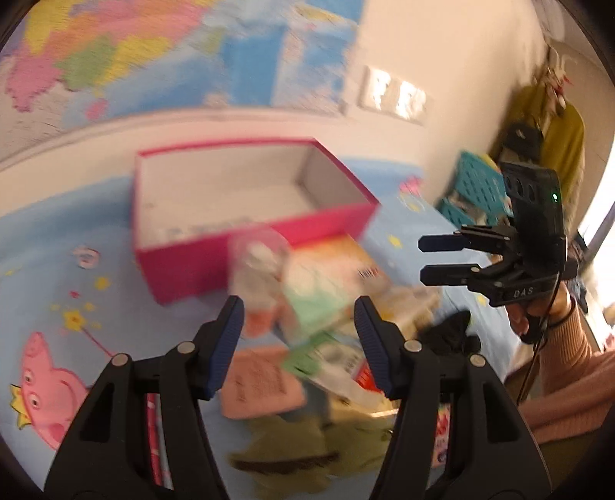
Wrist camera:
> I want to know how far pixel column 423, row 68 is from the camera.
37.0 centimetres
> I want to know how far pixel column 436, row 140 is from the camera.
56.8 centimetres
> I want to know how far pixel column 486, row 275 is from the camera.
14.5 centimetres
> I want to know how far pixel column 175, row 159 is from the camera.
27.4 centimetres
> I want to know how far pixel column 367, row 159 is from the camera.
50.0 centimetres
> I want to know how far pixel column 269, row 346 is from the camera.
21.4 centimetres
